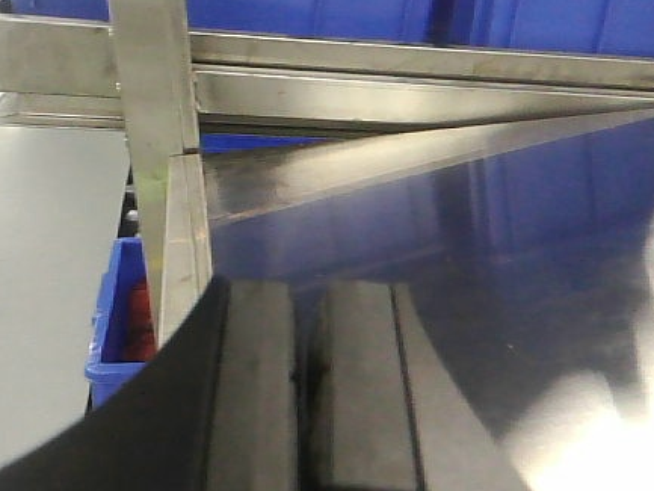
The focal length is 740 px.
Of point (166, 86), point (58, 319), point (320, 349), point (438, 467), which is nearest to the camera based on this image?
point (438, 467)

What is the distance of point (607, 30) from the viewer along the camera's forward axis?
0.767 metres

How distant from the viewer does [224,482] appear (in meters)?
0.072

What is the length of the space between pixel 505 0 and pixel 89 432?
734 millimetres

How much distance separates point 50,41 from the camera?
62.5 cm

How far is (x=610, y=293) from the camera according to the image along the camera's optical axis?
412 mm

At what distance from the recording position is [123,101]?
61.1cm

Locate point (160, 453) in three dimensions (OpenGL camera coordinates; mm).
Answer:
(-16, -20, -73)

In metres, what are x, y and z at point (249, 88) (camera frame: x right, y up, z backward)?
(-0.068, 0.137, -0.642)

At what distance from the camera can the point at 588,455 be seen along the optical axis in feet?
1.014

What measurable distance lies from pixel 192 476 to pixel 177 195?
50.2cm

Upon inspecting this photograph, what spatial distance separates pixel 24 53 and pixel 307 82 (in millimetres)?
247

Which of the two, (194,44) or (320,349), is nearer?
(320,349)

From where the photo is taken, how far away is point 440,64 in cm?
71.5

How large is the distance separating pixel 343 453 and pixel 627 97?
740 mm

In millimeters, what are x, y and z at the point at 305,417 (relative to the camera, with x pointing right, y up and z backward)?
(-3, -20, -88)

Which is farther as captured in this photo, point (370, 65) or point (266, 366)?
point (370, 65)

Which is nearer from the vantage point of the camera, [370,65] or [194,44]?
[194,44]

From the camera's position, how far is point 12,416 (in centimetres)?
143.7

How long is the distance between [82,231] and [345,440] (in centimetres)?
218.1

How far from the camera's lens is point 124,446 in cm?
7.4

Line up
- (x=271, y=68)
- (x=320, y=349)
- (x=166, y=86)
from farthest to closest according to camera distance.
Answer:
(x=271, y=68)
(x=166, y=86)
(x=320, y=349)
